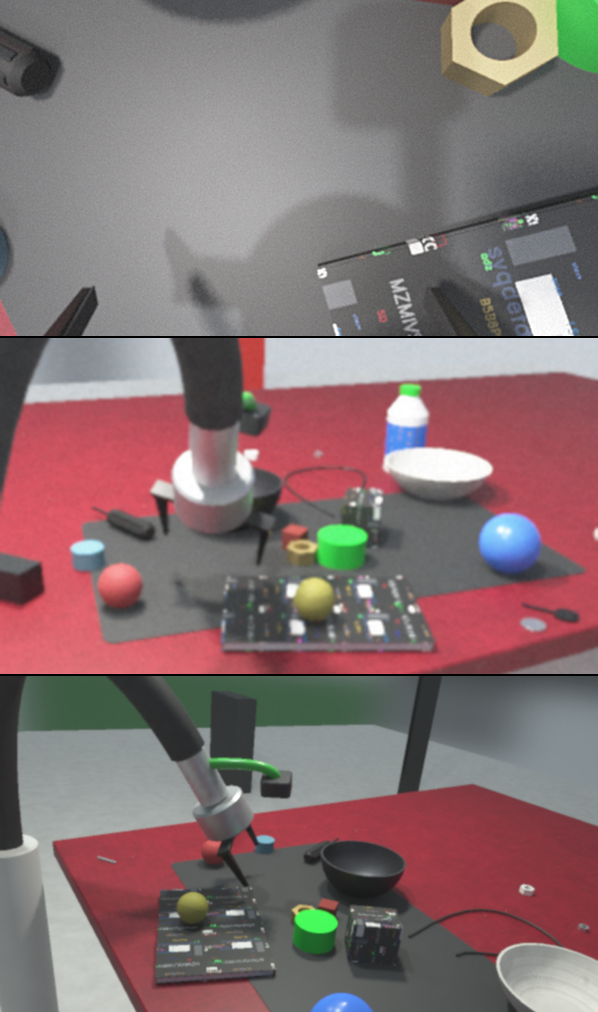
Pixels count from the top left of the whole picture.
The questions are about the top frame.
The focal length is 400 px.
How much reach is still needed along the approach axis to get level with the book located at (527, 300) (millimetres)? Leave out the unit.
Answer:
9
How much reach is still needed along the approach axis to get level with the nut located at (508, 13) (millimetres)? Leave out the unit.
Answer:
56
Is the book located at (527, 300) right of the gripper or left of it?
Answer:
right
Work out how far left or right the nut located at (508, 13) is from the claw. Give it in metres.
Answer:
right: 0.088
